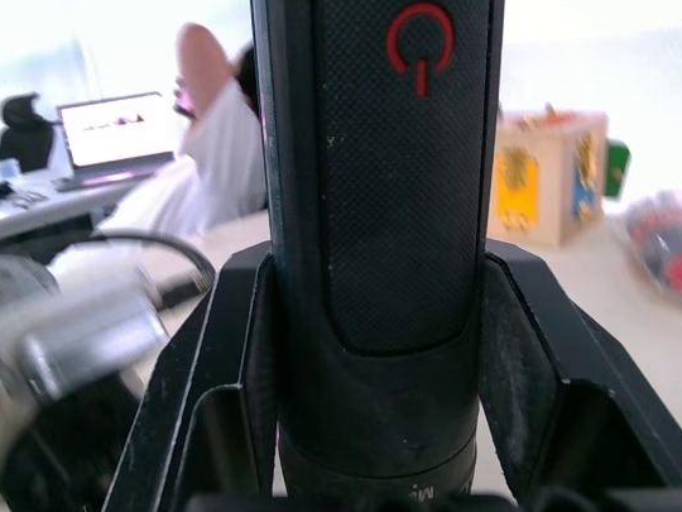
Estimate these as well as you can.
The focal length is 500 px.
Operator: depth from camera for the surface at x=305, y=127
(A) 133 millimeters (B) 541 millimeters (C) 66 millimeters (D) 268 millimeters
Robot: C
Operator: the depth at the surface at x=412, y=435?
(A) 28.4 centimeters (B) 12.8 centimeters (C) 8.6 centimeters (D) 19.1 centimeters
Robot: C
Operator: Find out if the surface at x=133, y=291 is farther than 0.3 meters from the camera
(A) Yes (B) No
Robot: B
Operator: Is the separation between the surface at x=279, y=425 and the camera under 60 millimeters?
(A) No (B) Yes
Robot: A
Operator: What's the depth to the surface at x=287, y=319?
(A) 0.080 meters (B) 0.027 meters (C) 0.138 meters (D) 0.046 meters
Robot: A
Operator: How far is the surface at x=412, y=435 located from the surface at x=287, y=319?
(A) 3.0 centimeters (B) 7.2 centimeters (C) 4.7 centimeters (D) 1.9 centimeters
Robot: A
